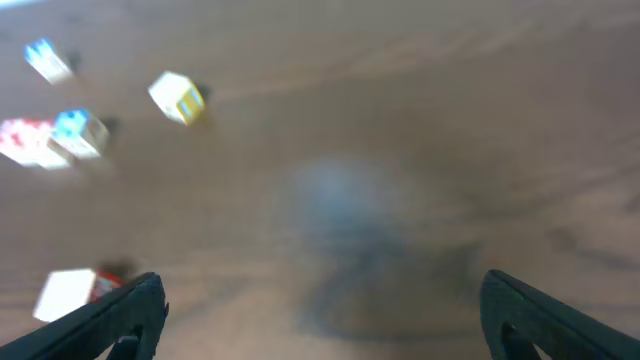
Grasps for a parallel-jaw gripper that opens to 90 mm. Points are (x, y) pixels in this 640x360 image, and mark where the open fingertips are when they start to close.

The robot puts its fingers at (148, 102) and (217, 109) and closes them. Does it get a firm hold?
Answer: Yes

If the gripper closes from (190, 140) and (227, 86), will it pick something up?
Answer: No

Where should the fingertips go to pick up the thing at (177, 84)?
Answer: [[157, 108], [208, 100]]

